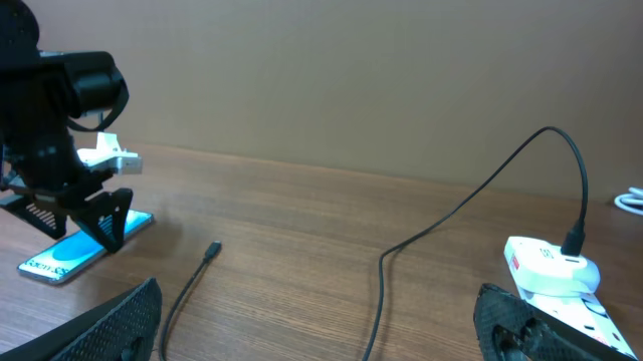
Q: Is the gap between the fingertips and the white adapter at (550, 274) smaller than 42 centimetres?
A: Yes
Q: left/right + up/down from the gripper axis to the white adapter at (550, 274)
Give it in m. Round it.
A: To line the gripper up with the white adapter at (550, 274) in its own frame, it should move 0.22 metres to the right and 0.14 metres down.
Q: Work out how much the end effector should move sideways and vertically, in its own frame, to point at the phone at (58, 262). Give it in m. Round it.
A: The sideways and vertical offset from the gripper's axis to the phone at (58, 262) is 0.30 metres to the left and 0.17 metres down.
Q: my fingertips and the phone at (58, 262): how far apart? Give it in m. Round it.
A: The phone at (58, 262) lies roughly 0.42 metres from the fingertips.
